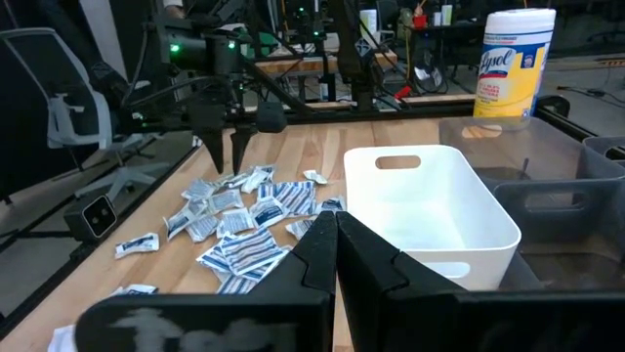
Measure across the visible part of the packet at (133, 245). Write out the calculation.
True span ~ 5.2 cm
Endpoints: (116, 249), (158, 240)
Span in the image = sqrt((158 - 116)**2 + (249 - 240)**2) = 43 px
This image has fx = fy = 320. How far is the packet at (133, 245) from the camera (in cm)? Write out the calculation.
Depth = focal length * true span / span in the image = 320 * 5.2 / 43 = 38.7 cm
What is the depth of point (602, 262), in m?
0.310
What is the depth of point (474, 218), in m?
0.320
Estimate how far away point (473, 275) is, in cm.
24.2
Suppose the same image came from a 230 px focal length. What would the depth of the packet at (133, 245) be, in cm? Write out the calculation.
Depth = focal length * true span / span in the image = 230 * 5.2 / 43 = 27.8 cm
